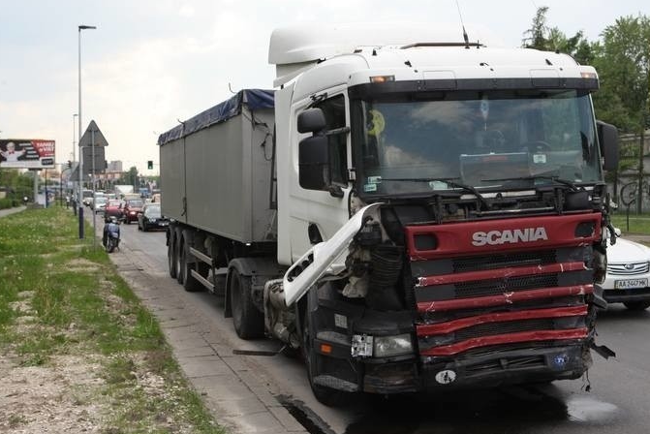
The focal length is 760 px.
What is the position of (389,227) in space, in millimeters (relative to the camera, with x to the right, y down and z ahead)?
(456, 71, 5309)

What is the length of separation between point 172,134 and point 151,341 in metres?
7.19

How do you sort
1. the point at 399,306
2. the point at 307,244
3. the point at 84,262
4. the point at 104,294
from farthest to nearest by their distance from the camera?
the point at 84,262 → the point at 104,294 → the point at 307,244 → the point at 399,306

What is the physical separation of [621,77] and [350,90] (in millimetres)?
56287

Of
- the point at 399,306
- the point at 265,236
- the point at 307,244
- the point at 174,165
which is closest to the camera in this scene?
the point at 399,306

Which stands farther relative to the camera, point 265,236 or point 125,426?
point 265,236

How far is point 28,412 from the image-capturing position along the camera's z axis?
599 cm

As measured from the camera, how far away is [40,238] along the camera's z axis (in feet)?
93.9

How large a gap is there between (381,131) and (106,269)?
1305 cm

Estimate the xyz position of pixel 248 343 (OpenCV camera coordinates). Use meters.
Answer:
(-0.96, 1.59, 9.54)

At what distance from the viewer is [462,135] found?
5.71m

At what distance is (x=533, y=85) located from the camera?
5.83 metres

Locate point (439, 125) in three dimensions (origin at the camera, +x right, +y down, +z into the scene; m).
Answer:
(0.86, -0.69, 5.70)

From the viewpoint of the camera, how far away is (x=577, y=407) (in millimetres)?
6333

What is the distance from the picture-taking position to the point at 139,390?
6.66m

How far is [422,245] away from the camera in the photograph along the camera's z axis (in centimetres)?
520

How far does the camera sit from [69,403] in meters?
6.24

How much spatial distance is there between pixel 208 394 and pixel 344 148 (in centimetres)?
272

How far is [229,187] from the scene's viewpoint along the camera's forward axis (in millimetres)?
10236

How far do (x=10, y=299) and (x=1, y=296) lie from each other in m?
0.27

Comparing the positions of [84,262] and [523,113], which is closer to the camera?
[523,113]

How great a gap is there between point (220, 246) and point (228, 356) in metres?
3.19

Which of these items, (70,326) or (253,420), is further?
(70,326)
